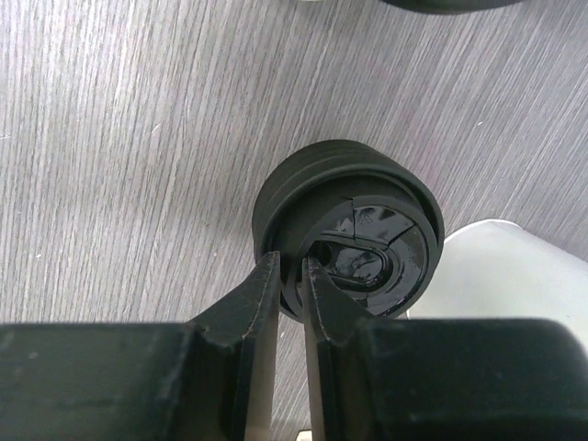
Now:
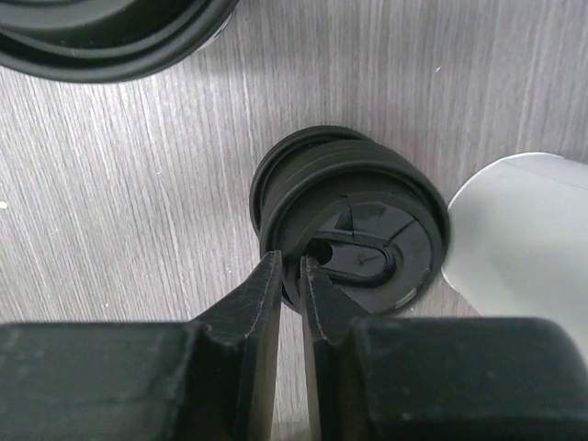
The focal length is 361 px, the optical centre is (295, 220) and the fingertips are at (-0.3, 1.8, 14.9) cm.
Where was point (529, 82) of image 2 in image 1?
[531, 163]
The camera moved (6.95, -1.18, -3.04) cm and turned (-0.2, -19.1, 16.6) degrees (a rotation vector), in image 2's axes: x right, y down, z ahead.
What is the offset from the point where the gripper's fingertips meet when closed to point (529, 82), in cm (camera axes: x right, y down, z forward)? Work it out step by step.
Match in image 1: (531, 163)
Lens distortion: small
Corrected for the turn = (531, 163) rotated by (0.2, 19.1, -16.6) degrees = (718, 32)
Parallax in x = 718 - 529 = 189 px
Pixels from centre = 718 - 295 = 423 px
Depth = (focal length * move right - pixels from centre * move ahead) / parallax = (361 * 6.95 - 423 * (-3.04)) / 189 = (2508.95 - (-1285.92)) / 189 = 3794.87 / 189 = 20.1 cm
Right of the camera ≈ 13.2 cm
Down from the camera ≈ -7.8 cm
Offset = (right, down, depth) - fingertips = (13.2, -7.8, 20.1) - (-0.3, 1.8, 14.9) = (13.5, -9.6, 5.2) cm
If I closed now, would that point be between the fingertips? no
